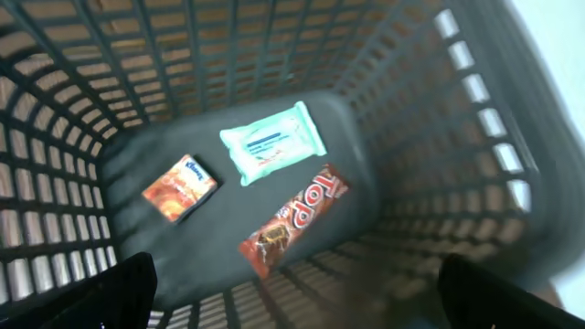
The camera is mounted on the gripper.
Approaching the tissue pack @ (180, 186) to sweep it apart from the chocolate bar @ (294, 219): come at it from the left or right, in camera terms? right
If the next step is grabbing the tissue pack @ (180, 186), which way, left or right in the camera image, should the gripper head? left
